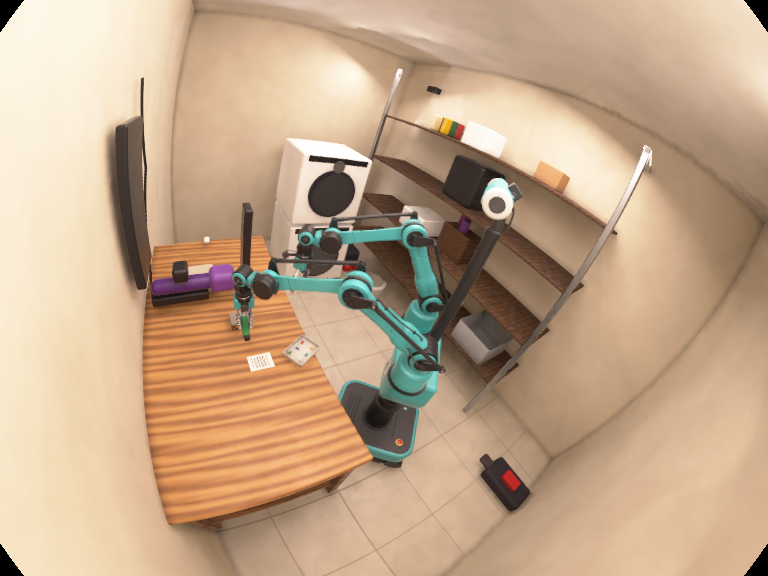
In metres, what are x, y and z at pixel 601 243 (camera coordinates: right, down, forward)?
(1.168, -0.239, 1.161)

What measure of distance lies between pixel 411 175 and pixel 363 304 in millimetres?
1910

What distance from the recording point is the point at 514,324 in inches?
71.20

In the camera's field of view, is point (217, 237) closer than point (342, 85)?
No

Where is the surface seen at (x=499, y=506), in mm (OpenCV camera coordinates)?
(846, 1601, 1469)

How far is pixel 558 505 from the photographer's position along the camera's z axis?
99.3cm

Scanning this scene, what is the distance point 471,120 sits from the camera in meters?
2.180

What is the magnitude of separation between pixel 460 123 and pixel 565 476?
3070mm

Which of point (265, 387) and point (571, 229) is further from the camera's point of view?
point (571, 229)

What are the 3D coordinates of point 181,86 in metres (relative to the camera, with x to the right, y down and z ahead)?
(-1.834, -1.825, 1.562)

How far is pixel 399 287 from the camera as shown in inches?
129.59

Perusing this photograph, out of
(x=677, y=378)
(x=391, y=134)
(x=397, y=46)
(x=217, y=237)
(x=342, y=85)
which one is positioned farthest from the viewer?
(x=391, y=134)

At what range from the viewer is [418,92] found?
2616 mm

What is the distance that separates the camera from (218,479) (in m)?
0.660

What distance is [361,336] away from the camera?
97.99 inches

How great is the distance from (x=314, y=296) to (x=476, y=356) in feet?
5.348

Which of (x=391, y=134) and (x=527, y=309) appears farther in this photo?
(x=391, y=134)

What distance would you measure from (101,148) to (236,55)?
214.4 cm

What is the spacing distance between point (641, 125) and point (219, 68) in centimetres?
339.4

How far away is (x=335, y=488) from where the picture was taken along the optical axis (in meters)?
1.281

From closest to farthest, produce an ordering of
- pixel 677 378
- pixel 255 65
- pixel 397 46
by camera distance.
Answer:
pixel 677 378
pixel 255 65
pixel 397 46

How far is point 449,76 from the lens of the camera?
7.342 feet

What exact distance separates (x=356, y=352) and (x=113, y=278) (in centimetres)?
191.6
